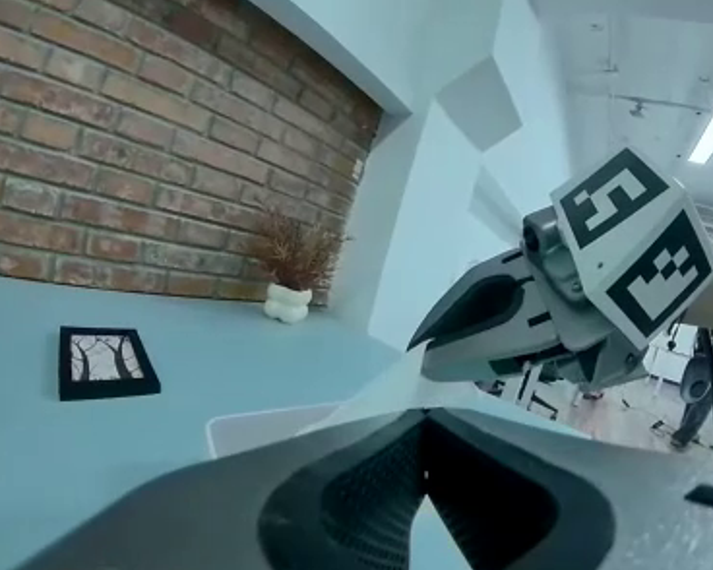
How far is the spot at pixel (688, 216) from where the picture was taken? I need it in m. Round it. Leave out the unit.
0.07

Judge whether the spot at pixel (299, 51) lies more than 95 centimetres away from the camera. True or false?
false

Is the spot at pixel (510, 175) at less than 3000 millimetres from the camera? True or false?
true

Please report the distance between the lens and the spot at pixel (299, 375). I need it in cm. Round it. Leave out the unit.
47

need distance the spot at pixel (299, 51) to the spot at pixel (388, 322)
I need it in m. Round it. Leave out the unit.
0.82

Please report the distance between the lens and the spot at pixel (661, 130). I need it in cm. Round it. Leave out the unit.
184

